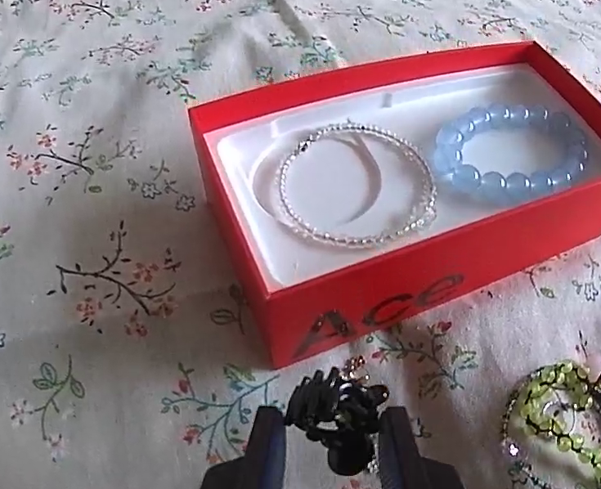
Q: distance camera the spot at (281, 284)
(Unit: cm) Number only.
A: 16.7
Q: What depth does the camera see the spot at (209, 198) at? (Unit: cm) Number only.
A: 22.6
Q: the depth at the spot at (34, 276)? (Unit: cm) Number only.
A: 20.0
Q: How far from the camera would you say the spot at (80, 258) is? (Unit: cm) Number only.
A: 20.6
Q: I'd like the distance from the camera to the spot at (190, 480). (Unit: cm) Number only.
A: 16.2
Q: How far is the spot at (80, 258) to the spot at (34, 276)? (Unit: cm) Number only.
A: 2.3
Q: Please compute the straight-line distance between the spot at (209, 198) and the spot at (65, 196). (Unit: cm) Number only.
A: 7.4
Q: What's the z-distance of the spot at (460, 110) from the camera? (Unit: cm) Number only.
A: 21.8
